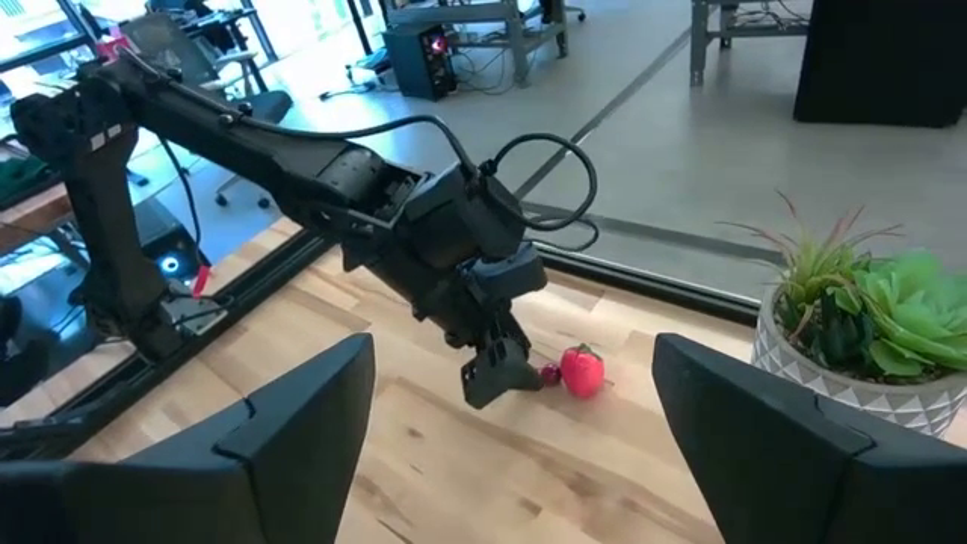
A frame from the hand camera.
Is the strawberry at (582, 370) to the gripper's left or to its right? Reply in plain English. Right, judging by the image.
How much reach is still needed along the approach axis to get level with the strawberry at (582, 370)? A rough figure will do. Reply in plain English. About 32cm.
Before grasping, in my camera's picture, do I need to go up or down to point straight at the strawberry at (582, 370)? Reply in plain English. Down, as the camera sees it.
